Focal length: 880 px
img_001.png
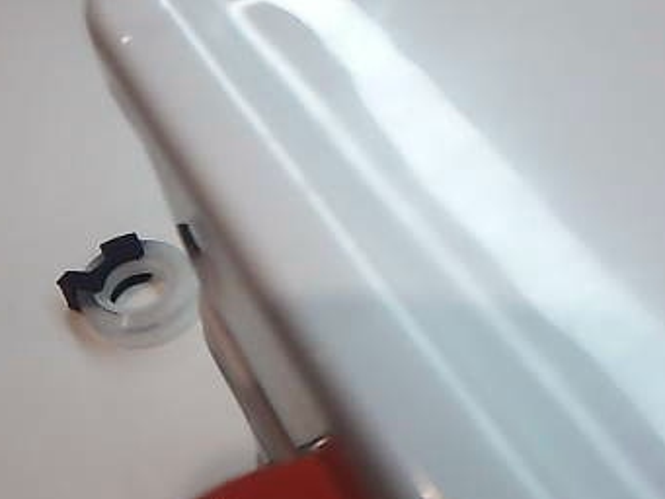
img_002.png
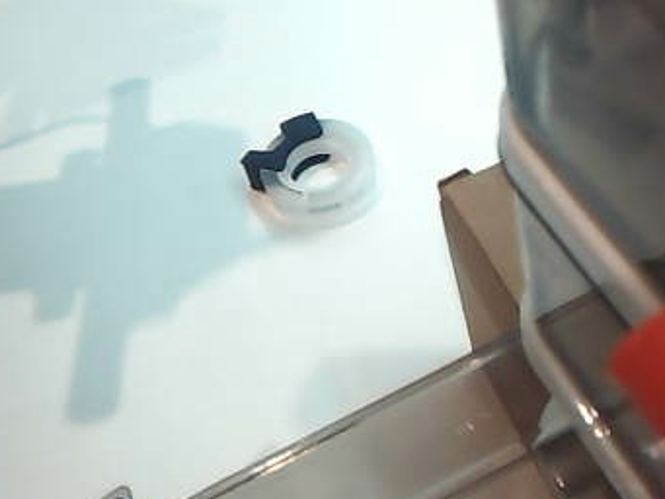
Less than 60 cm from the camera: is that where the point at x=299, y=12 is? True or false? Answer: True.
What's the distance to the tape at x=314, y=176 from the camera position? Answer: 39 cm.
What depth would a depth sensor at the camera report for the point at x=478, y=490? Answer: 29 cm.
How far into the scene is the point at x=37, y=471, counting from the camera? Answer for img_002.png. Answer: 34 cm.
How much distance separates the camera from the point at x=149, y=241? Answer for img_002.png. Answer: 39 cm.
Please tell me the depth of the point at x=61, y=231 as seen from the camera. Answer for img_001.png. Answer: 45 cm.
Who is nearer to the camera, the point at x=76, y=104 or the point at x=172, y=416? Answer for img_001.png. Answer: The point at x=172, y=416.
